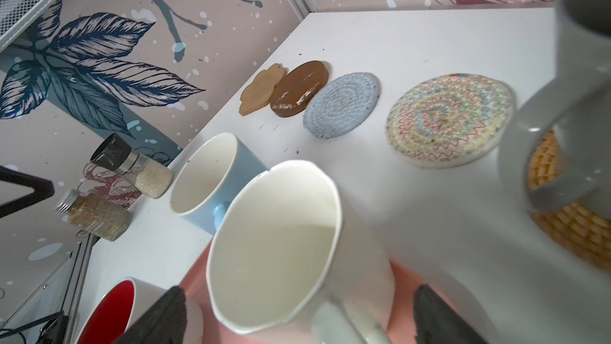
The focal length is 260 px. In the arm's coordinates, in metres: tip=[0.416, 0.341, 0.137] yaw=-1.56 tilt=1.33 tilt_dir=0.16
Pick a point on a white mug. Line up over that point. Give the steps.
White mug: pixel (319, 302)
Going straight down, the gripper lands at: (315, 310)
Gap right in the picture ≈ 0.001 m
Gap up in the picture ≈ 0.003 m
Picture right, in the arm's axes = (cos(yaw), sin(yaw)) = (cos(-1.56), sin(-1.56)) = (0.011, -1.000)
Picture up, in the arm's axes = (-sin(yaw), cos(yaw)) = (1.000, 0.011)
Move = gap right * picture right + gap up * picture up = 0.001 * (0.011, -1.000) + 0.003 * (1.000, 0.011) = (0.003, -0.001) m
Target = tip + move = (0.416, 0.341) + (0.003, -0.001) = (0.419, 0.340) m
Distance to move = sqrt(0.003^2 + (-0.001)^2) = 0.003 m
Lined up to begin with (within 0.02 m)? 0.003 < 0.02, so yes
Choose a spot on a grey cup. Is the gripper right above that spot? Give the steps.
Grey cup: pixel (607, 104)
Going straight down, the gripper lands at: (315, 310)
Gap right in the picture ≈ 0.125 m
Gap up in the picture ≈ 0.048 m
Picture right, in the arm's axes = (cos(yaw), sin(yaw)) = (cos(-1.56), sin(-1.56)) = (0.011, -1.000)
Picture up, in the arm's axes = (-sin(yaw), cos(yaw)) = (1.000, 0.011)
Move = gap right * picture right + gap up * picture up = 0.125 * (0.011, -1.000) + 0.048 * (1.000, 0.011) = (0.049, -0.124) m
Target = tip + move = (0.416, 0.341) + (0.049, -0.124) = (0.465, 0.217) m
Distance to move = sqrt(0.049^2 + (-0.124)^2) = 0.133 m
Lined up (within 0.02 m)? 0.133 >= 0.02, so no
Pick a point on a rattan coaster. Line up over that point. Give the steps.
Rattan coaster: pixel (573, 228)
Going straight down, the gripper lands at: (315, 310)
Gap right in the picture ≈ 0.121 m
Gap up in the picture ≈ 0.046 m
Picture right, in the arm's axes = (cos(yaw), sin(yaw)) = (cos(-1.56), sin(-1.56)) = (0.011, -1.000)
Picture up, in the arm's axes = (-sin(yaw), cos(yaw)) = (1.000, 0.011)
Move = gap right * picture right + gap up * picture up = 0.121 * (0.011, -1.000) + 0.046 * (1.000, 0.011) = (0.047, -0.120) m
Target = tip + move = (0.416, 0.341) + (0.047, -0.120) = (0.463, 0.221) m
Distance to move = sqrt(0.047^2 + (-0.120)^2) = 0.129 m
Lined up to begin with (within 0.02 m)? 0.129 >= 0.02, so no
